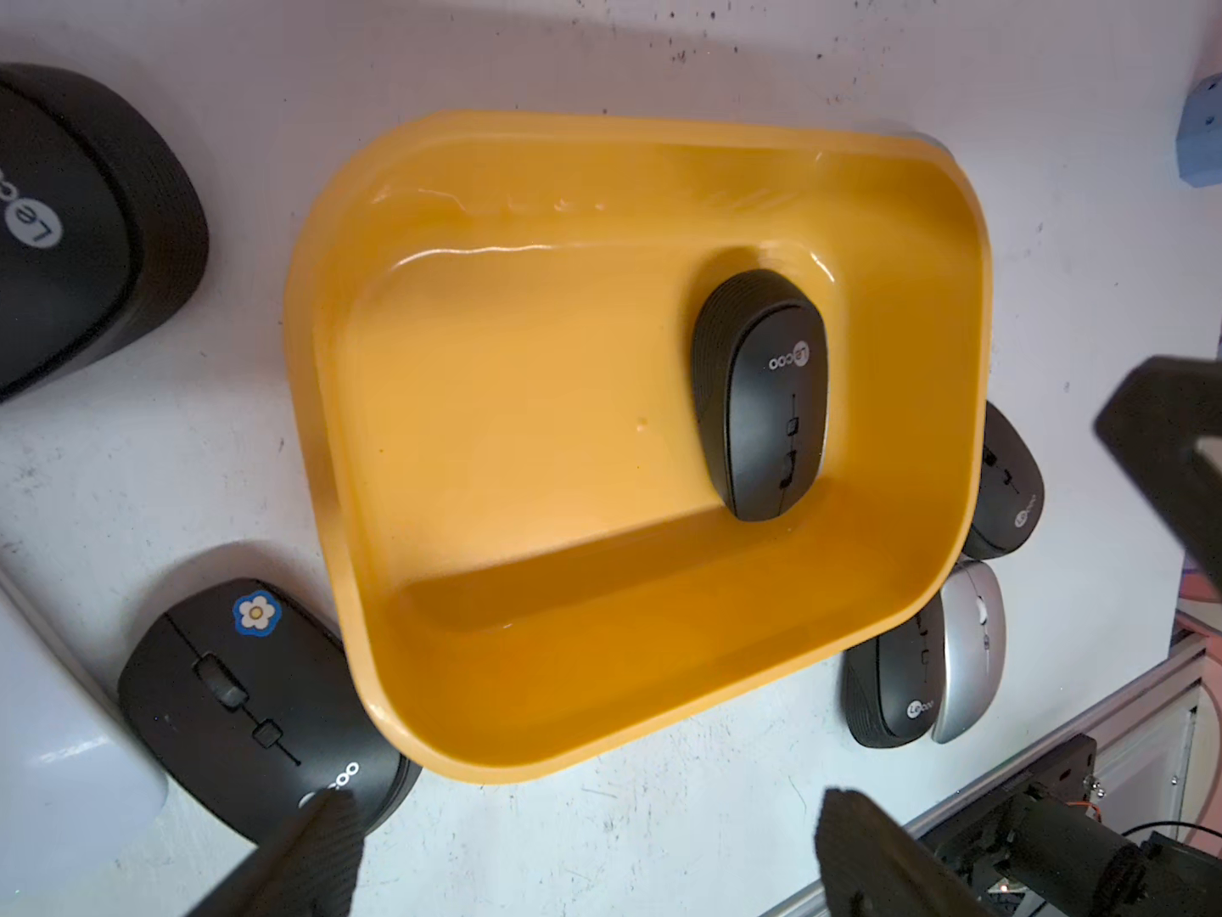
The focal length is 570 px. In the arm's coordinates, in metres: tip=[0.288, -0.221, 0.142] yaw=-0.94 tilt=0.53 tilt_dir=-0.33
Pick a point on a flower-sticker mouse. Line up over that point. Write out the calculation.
Flower-sticker mouse: pixel (259, 688)
Spot straight below the gripper: (432, 592)
Error right in the picture ≈ -0.055 m
Error up in the picture ≈ -0.013 m
Picture right, in the arm's axes = (cos(yaw), sin(yaw)) = (cos(-0.94), sin(-0.94)) = (0.590, -0.808)
Picture up, in the arm's axes = (-sin(yaw), cos(yaw)) = (0.808, 0.590)
Move = error right · picture right + error up · picture up = -0.055 · (0.590, -0.808) + (-0.013) · (0.808, 0.590) = (-0.043, 0.037) m
New position = tip + move = (0.288, -0.221) + (-0.043, 0.037) = (0.245, -0.184) m
Distance to move = √((-0.043)² + 0.037²) = 0.057 m
Lined up to begin with (within 0.02 m)? 0.057 ≥ 0.02, so no
